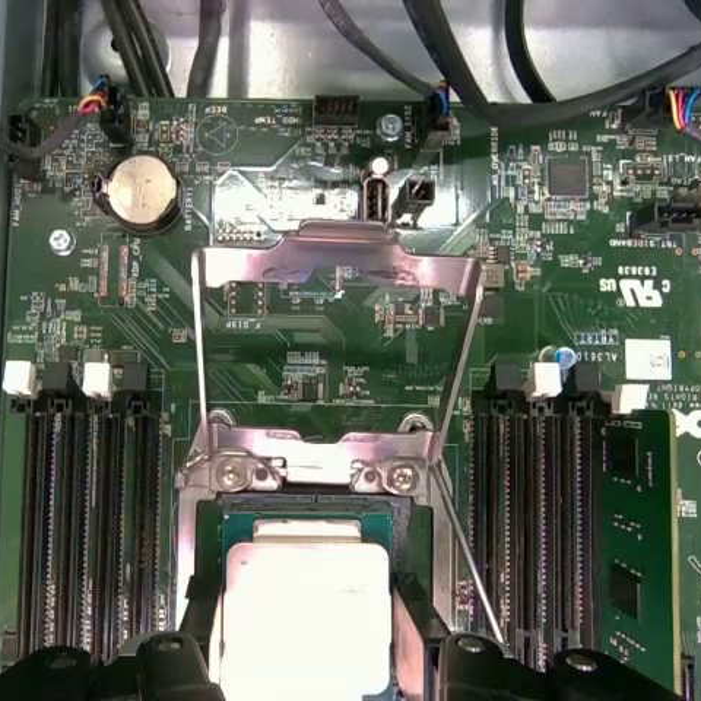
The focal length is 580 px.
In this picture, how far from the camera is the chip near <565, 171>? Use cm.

16.7cm or so.

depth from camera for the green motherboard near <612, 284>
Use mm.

Roughly 165mm from the viewpoint.

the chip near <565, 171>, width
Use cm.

The chip near <565, 171>: about 1.1cm.

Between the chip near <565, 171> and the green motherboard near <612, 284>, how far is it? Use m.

Somewhere around 0.035m.

